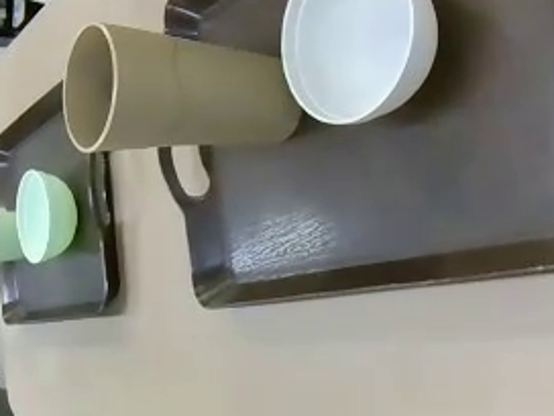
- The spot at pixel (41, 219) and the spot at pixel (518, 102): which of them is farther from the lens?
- The spot at pixel (41, 219)
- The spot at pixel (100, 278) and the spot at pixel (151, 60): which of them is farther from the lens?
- The spot at pixel (100, 278)
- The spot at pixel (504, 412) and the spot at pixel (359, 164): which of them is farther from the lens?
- The spot at pixel (359, 164)
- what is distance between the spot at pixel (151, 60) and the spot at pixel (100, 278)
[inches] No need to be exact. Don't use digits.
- Seventeen inches
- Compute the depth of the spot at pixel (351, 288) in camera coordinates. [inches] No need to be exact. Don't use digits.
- Nineteen inches
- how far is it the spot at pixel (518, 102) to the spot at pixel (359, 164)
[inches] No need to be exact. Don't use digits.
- Five inches
